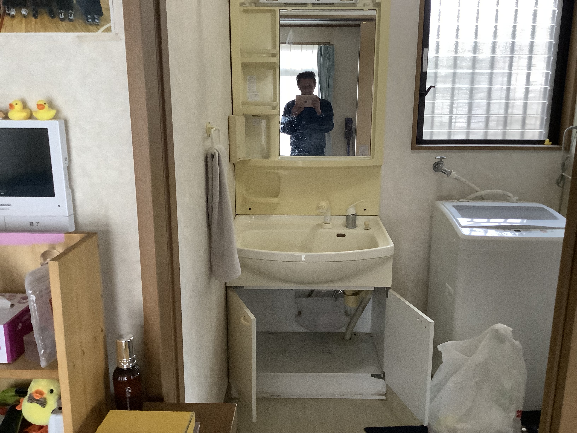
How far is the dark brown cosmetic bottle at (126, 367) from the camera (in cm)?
137.1
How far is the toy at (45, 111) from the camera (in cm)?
123.8
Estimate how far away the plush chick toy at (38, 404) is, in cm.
129.1
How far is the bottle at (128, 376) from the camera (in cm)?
137.1
